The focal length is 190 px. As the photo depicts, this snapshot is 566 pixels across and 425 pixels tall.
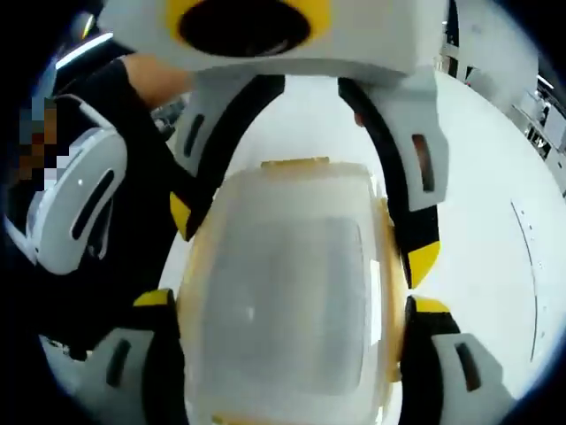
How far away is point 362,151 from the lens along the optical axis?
0.274 m

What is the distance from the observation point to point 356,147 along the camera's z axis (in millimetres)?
283

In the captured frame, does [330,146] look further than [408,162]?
Yes

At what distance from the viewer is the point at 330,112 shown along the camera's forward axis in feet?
1.239

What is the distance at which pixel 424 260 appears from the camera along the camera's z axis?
79mm

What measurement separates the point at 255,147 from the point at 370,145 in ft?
0.693

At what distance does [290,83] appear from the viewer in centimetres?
59.1

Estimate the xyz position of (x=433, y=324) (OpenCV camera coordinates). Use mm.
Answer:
(68, 53, 59)

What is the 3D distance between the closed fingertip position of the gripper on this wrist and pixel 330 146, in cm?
24.5

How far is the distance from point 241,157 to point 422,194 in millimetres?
318

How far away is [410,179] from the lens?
0.062m

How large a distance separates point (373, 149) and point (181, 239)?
0.333m

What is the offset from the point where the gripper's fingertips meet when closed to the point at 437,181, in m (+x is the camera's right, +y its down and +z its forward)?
(0.047, -0.069, -0.070)

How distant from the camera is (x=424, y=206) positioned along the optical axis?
6.6 cm

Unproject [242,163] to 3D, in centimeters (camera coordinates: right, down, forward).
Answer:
(-8.8, -9.2, 31.4)

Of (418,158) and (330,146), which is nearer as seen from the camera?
(418,158)

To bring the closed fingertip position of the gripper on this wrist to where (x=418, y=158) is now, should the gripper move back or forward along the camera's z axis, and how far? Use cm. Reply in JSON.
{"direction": "back", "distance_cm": 7.0}

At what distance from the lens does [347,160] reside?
0.266 m

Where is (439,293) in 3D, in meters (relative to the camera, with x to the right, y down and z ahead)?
(0.151, 0.081, 0.135)

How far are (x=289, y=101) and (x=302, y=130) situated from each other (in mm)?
200

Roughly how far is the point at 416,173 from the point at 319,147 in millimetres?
259

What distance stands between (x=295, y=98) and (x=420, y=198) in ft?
1.721

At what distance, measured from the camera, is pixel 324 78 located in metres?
0.584
